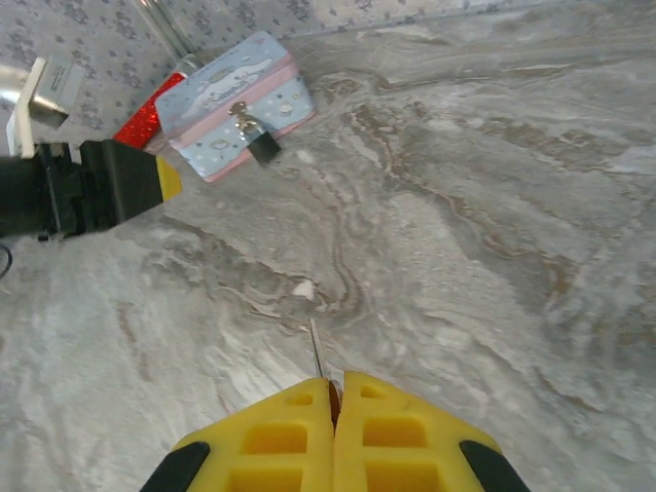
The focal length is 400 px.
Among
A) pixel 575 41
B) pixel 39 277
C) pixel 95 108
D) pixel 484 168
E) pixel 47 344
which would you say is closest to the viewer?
pixel 484 168

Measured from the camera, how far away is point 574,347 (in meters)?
0.251

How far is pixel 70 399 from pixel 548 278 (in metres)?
0.437

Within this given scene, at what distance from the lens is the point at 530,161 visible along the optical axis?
34.5 cm

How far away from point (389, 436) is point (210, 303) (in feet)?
1.121

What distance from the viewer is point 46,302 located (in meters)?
0.494

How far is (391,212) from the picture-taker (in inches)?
14.59

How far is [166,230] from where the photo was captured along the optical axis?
0.484 meters

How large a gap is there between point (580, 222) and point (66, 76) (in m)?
0.387

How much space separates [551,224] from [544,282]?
52 millimetres

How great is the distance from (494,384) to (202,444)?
0.238 meters

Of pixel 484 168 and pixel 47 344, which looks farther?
pixel 47 344

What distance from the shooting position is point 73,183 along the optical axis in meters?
0.268

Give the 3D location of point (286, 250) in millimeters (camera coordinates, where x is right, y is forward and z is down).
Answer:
(-41, 393, 4)

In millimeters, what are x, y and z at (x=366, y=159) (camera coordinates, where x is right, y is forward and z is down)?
(41, 423, -91)

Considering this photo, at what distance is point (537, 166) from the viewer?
339 mm

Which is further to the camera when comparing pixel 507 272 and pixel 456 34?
pixel 456 34

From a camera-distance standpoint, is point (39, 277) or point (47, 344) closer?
point (47, 344)

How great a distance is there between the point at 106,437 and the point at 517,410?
331 millimetres

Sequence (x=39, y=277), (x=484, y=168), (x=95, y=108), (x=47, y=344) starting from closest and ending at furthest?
(x=484, y=168) < (x=47, y=344) < (x=39, y=277) < (x=95, y=108)

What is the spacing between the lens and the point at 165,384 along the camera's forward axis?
0.354 metres

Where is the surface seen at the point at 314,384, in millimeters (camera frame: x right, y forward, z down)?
(-3, 85, 30)

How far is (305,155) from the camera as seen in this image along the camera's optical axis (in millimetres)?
465
